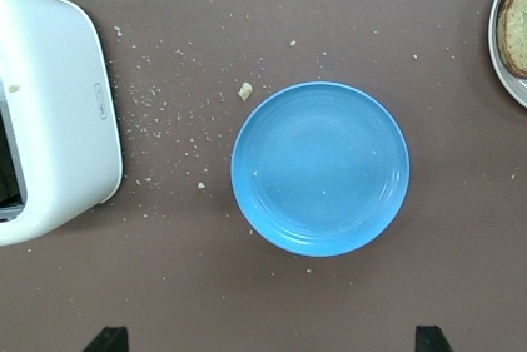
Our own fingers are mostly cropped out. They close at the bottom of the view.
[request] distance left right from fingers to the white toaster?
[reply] left: 21.0 centimeters
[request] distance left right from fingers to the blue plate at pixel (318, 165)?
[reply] right: 2.5 centimeters
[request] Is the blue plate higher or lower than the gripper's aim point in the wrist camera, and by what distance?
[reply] up: 1.3 centimeters
